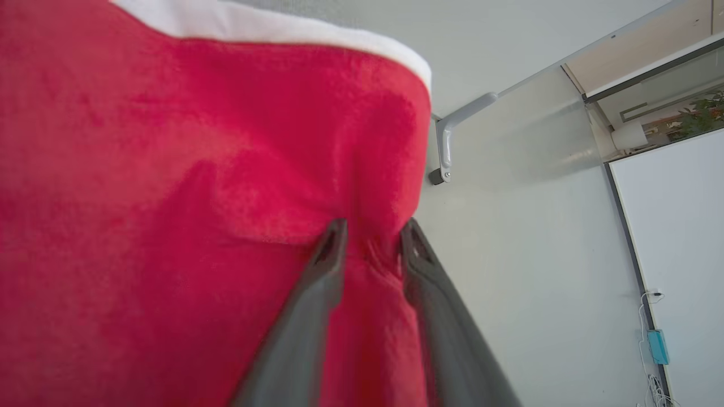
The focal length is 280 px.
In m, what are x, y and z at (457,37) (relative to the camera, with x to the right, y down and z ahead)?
(0.212, -0.363, 0.610)

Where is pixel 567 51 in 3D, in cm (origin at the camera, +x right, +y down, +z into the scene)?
(47.7, -35.1, 63.0)

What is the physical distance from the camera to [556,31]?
58.2cm

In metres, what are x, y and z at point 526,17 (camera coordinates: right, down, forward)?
(0.338, -0.378, 0.557)

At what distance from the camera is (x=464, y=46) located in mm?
630

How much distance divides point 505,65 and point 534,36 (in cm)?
8.9

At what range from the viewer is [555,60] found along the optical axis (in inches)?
25.72

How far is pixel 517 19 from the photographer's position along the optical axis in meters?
0.562

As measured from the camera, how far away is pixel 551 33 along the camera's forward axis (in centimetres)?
58.7

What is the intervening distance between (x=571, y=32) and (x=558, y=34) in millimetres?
26

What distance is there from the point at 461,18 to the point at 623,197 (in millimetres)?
3120

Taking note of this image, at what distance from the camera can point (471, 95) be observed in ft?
2.599

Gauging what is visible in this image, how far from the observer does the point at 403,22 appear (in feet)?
1.889

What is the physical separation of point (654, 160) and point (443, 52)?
125.16 inches

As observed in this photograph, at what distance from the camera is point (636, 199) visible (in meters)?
2.565

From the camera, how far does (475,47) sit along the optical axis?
0.633 meters
